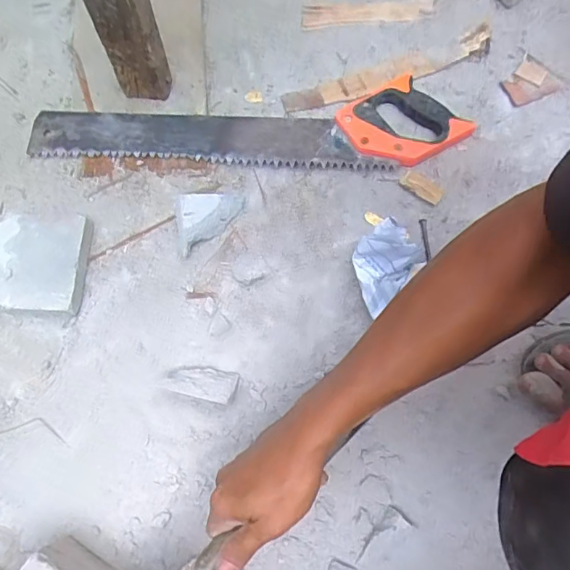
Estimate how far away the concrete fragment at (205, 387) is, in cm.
54.8
